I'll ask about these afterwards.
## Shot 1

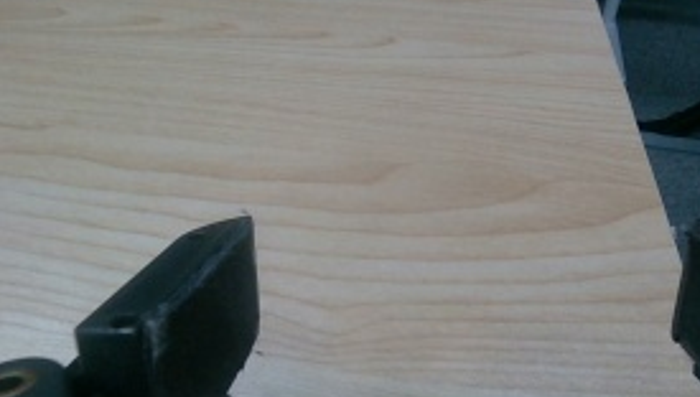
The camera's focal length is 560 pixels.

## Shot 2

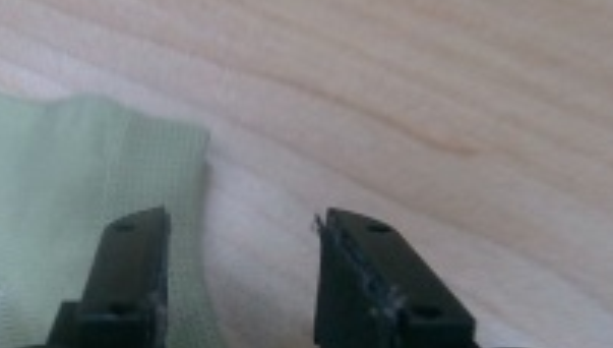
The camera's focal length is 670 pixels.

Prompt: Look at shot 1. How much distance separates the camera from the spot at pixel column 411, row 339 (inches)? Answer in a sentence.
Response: Seen from the camera, the spot at pixel column 411, row 339 lies at a depth of 5.7 inches.

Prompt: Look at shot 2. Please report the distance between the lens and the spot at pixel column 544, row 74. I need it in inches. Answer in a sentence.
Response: The spot at pixel column 544, row 74 sits 6.1 inches from the camera.

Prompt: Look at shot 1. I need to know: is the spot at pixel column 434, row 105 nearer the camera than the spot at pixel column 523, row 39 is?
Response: Yes.

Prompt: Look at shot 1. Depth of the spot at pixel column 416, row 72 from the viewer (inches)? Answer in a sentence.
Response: The spot at pixel column 416, row 72 lies at roughly 9.9 inches from the camera.

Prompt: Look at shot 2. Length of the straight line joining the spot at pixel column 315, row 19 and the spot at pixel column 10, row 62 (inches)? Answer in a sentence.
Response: A string stretched from the spot at pixel column 315, row 19 to the spot at pixel column 10, row 62 would measure 2.7 inches.

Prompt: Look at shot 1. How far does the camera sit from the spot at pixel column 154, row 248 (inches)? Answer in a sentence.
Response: The estimated depth of the spot at pixel column 154, row 248 from the camera is 6.8 inches.

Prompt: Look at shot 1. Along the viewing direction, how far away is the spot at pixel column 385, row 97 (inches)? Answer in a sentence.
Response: From where the picture was taken, the spot at pixel column 385, row 97 is about 9.2 inches away.

